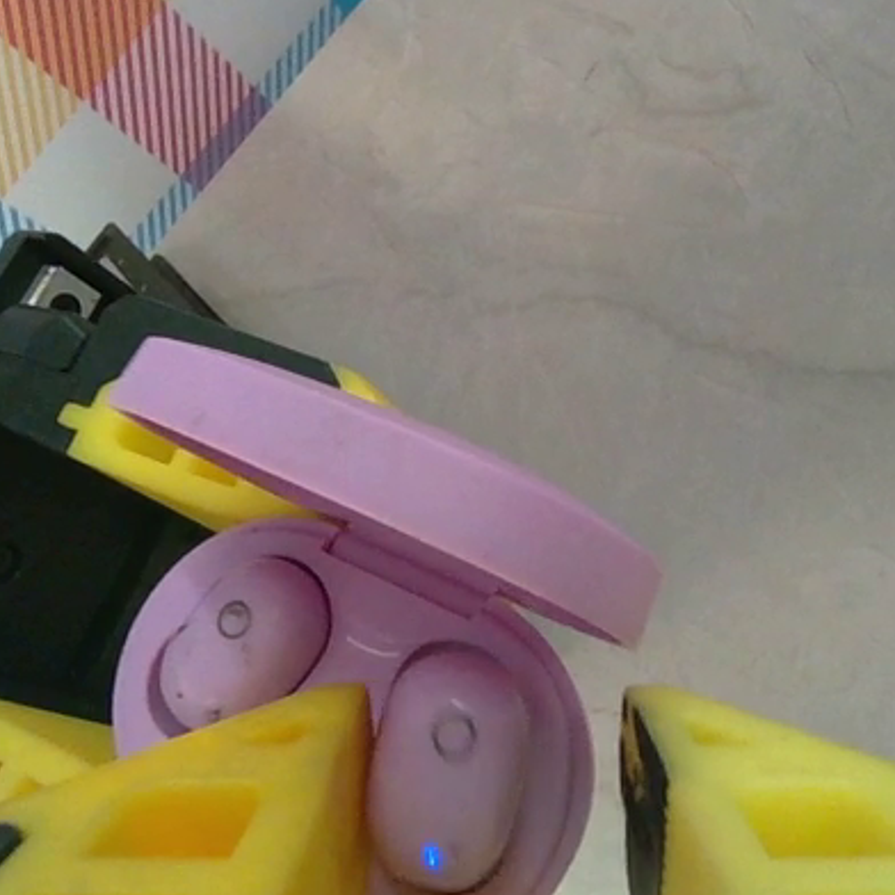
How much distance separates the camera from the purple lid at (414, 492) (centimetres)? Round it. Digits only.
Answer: 7
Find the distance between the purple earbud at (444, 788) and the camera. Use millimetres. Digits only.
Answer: 85
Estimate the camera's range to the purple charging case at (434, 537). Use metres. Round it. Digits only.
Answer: 0.07
